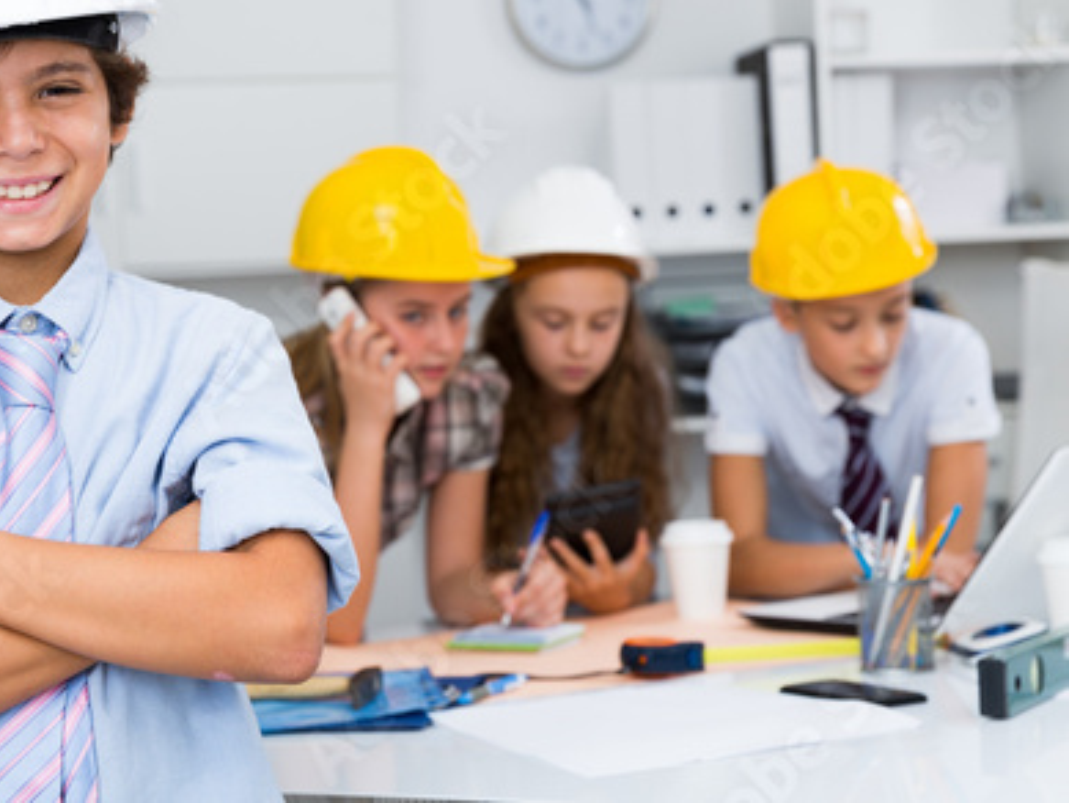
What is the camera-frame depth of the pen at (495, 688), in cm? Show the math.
Edge pixels: (454, 702), (526, 677)
Physical span across the line of sight ≈ 9.0 cm
Span in pixels = sqrt((526 - 454)^2 + (702 - 677)^2) = 76 px
Focal length ≈ 1570 px
Depth = focal length * physical span / span in pixels = 1570 * 9.0 / 76 = 185.9 cm
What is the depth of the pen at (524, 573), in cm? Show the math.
Edge pixels: (547, 508), (507, 626)
Physical span across the line of sight ≈ 17.4 cm
Span in pixels = sqrt((547 - 507)^2 + (626 - 508)^2) = 125 px
Depth = focal length * physical span / span in pixels = 1570 * 17.4 / 125 = 218.5 cm
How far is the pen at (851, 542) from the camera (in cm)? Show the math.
Edge pixels: (836, 507), (871, 578)
Physical span across the line of sight ≈ 9.6 cm
Span in pixels = sqrt((871 - 836)^2 + (578 - 507)^2) = 79 px
Depth = focal length * physical span / span in pixels = 1570 * 9.6 / 79 = 190.8 cm
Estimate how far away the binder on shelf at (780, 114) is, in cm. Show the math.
Edge pixels: (769, 41), (804, 173)
Physical span across the line of sight ≈ 34.9 cm
Span in pixels = sqrt((804 - 769)^2 + (173 - 41)^2) = 137 px
Depth = focal length * physical span / span in pixels = 1570 * 34.9 / 137 = 399.9 cm
